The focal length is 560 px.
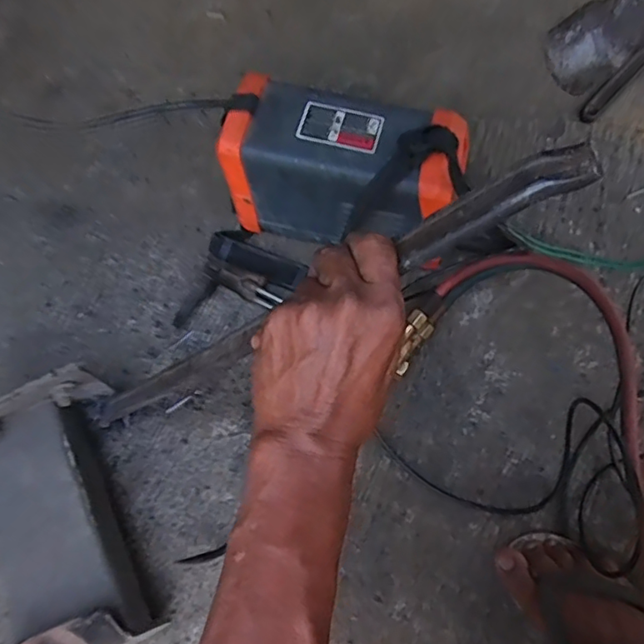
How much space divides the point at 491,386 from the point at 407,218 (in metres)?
0.21

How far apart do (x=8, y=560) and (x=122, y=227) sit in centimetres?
39.6

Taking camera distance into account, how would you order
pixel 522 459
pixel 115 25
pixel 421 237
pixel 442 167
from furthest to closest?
pixel 115 25
pixel 522 459
pixel 442 167
pixel 421 237

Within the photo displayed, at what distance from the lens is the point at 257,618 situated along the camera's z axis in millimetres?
243

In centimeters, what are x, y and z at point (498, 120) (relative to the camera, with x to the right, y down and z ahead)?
(23.7, -27.0, 74.0)

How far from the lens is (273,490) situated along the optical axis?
10.86 inches

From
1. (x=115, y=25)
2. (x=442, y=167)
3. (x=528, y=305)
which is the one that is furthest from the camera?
(x=115, y=25)

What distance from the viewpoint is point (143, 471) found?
2.034 ft

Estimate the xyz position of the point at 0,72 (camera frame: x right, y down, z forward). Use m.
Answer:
(-0.450, -0.349, 0.802)

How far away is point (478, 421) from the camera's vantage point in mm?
614

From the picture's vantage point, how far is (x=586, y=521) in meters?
0.57

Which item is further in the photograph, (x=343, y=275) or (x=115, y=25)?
(x=115, y=25)

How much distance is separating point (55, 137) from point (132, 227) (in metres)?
0.17

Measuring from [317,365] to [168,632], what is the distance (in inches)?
16.26

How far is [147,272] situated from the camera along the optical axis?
2.288ft

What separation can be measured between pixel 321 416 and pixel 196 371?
0.21 meters

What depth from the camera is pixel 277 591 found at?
0.25 m

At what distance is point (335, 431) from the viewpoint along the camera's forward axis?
0.954ft

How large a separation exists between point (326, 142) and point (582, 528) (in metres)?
0.47

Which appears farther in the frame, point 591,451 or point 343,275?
point 591,451

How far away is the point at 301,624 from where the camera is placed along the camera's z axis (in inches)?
9.48

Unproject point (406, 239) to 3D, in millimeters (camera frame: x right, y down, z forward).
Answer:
(48, -46, 311)

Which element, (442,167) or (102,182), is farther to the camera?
(102,182)
